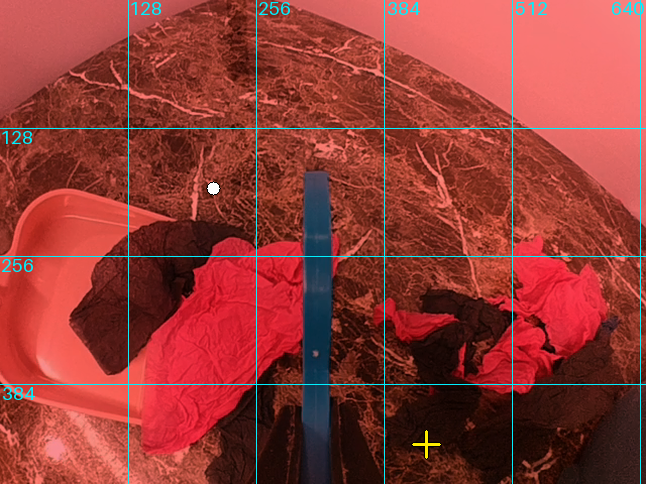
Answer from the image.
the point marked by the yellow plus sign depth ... 197 millimetres.
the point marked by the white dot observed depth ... 286 millimetres.
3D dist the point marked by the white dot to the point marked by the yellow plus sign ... 259 millimetres.
